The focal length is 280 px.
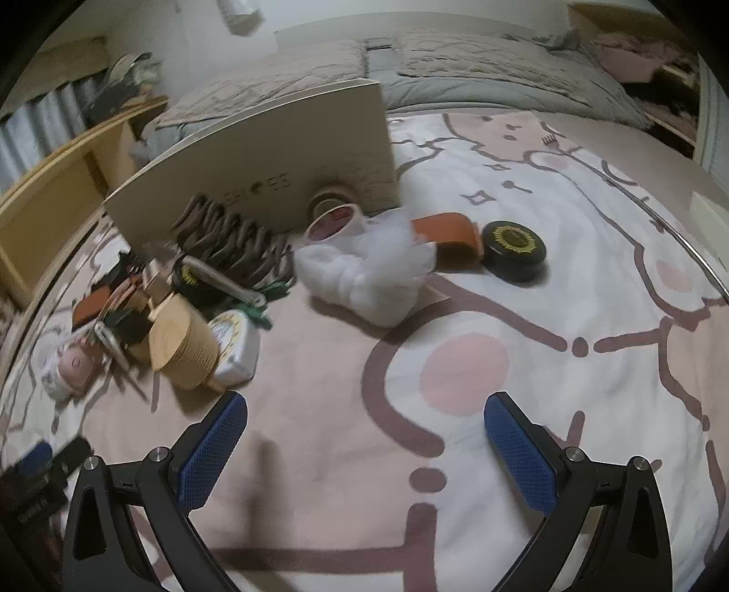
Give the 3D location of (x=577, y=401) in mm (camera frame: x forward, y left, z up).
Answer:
(102, -101, -42)

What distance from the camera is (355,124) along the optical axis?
0.593ft

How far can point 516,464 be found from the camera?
0.247 ft

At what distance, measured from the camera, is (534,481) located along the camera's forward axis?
6.2 centimetres

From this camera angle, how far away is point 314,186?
219 millimetres

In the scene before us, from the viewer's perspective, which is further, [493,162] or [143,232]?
[493,162]

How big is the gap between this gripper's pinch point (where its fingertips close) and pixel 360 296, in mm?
47

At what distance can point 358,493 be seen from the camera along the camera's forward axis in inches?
3.79

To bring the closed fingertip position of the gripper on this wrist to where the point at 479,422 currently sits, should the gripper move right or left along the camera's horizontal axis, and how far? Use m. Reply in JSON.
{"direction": "right", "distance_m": 0.047}

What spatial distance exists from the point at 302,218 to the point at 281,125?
0.292 ft

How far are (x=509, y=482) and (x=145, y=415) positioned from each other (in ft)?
0.69

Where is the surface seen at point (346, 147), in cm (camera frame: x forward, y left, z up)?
(19.5, 1.6, 13.2)

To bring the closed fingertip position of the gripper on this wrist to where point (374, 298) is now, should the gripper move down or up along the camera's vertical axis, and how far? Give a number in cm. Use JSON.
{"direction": "up", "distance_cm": 4.3}

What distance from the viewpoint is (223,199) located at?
21.3 cm

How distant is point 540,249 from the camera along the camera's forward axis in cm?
15.9

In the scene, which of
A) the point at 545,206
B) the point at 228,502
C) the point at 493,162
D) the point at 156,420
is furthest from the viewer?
the point at 493,162

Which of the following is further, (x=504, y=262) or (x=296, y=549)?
(x=504, y=262)

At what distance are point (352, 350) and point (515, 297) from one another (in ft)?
0.34

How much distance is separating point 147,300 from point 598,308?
32.7 centimetres

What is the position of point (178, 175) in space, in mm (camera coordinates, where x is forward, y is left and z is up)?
(184, 166, 121)

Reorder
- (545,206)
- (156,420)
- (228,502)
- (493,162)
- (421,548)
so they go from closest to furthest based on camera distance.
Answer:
(421,548), (228,502), (156,420), (545,206), (493,162)

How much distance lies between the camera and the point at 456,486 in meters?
0.09

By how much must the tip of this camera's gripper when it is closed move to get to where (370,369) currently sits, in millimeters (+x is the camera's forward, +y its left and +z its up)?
(8, -1, 9)

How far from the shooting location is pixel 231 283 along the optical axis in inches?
6.42

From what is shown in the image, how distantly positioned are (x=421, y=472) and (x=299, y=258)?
0.421ft

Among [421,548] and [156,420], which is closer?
[421,548]

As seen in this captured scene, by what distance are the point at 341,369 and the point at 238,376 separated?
0.06m
